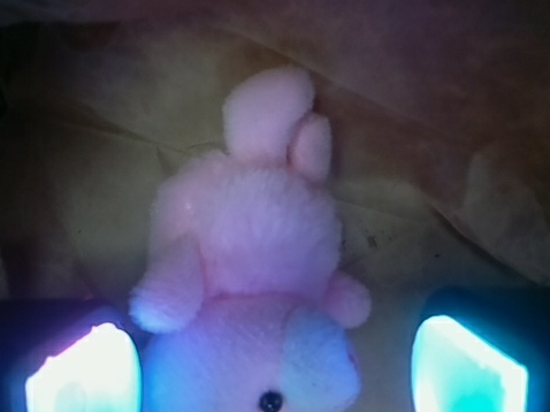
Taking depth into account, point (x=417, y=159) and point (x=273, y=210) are 44 mm apart.
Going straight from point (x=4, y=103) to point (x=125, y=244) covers 46 mm.
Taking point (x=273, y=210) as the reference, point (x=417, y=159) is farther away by 21 mm.
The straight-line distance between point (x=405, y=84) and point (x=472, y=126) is 18 mm.
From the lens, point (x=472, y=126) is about 83 mm away.
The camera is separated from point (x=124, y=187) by 96 mm.
